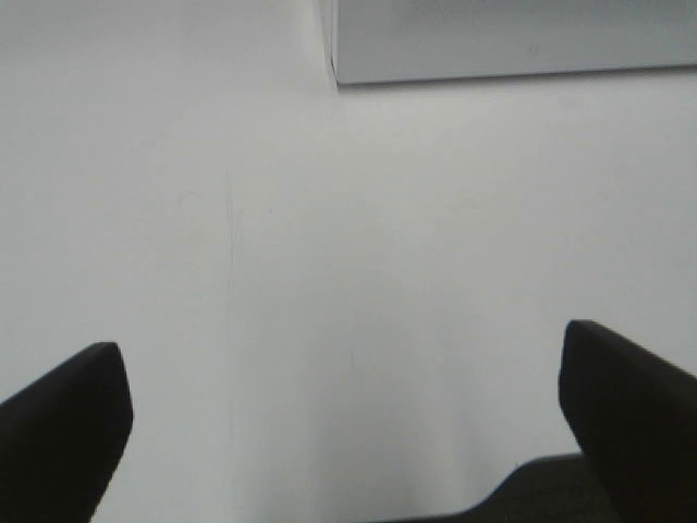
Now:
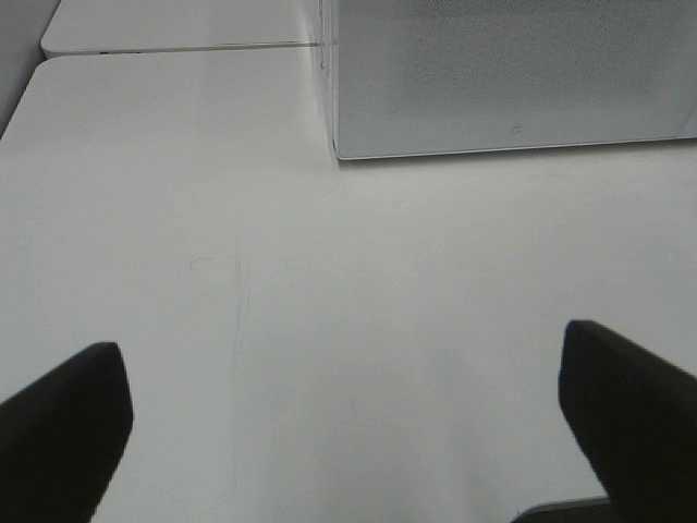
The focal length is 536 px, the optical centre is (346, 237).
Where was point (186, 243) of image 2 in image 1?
[172, 175]
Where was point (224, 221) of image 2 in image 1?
[213, 151]
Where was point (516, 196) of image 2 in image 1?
[530, 128]
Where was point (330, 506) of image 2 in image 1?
[326, 455]
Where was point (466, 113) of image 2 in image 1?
[482, 32]
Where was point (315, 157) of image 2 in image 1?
[311, 79]
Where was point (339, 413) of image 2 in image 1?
[336, 361]
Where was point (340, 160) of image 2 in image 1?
[339, 84]
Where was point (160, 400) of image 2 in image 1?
[148, 345]
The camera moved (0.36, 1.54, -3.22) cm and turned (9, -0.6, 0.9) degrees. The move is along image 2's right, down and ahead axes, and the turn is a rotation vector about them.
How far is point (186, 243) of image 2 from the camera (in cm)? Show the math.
Same point in image 1: (172, 175)
Lens distortion: small
Without the rotation = (172, 175) rotated by (-9, 0.6, -0.9) degrees = (179, 262)
Shift in y = 262 - 243 = 19 px
Pixels from centre = 262 - 237 = 25 px
Depth = (focal length * move down - pixels from centre * move ahead) / shift = (536 * 1.54 - 25 * (-3.22)) / 19 = (825.44 - (-80.5)) / 19 = 905.94 / 19 = 47.7 cm
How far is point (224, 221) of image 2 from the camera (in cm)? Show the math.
Same point in image 1: (213, 151)
Lens distortion: small
Without the rotation = (213, 151) rotated by (-9, 0.6, -0.9) degrees = (220, 238)
Shift in y = 238 - 221 = 17 px
Pixels from centre = 238 - 237 = 1 px
Depth = (focal length * move down - pixels from centre * move ahead) / shift = (536 * 1.54 - 1 * (-3.22)) / 17 = (825.44 - (-3.22)) / 17 = 828.66 / 17 = 48.7 cm
